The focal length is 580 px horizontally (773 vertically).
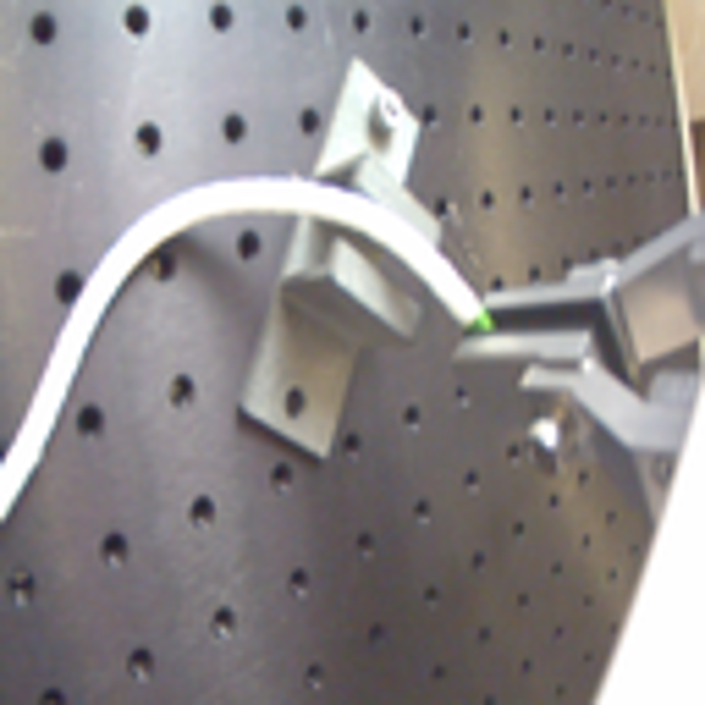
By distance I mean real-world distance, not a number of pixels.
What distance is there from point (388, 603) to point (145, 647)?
8.2 cm

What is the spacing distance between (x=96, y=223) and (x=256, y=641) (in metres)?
0.098

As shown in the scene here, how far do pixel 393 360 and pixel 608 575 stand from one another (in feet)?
0.596

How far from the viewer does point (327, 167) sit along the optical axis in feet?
0.554

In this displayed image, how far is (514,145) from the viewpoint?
0.734ft

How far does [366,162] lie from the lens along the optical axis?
14.6cm

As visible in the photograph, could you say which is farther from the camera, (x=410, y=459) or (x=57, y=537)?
(x=410, y=459)

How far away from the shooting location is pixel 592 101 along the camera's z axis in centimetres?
26.1

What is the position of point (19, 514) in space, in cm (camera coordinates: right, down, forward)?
(-8.1, 2.8, 12.0)

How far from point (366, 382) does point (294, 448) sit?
2.9 centimetres

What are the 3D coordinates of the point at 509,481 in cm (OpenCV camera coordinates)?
(6.1, 3.8, 22.4)

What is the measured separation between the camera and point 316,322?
0.548 ft

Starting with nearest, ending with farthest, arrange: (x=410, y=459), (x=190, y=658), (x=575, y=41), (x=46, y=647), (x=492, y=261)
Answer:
(x=46, y=647)
(x=190, y=658)
(x=410, y=459)
(x=492, y=261)
(x=575, y=41)

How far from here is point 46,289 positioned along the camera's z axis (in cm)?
12.5

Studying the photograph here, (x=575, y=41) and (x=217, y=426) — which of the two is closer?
(x=217, y=426)

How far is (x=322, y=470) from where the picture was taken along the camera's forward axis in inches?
6.77

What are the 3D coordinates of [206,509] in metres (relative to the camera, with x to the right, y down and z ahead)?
(-0.044, 0.034, 0.164)

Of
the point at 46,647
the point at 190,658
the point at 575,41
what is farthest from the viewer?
the point at 575,41

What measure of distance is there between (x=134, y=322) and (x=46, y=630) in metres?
0.063

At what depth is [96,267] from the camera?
0.433 feet

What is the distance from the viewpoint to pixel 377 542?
185 millimetres

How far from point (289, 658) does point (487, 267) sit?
126mm

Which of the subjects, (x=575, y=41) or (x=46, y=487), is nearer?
(x=46, y=487)
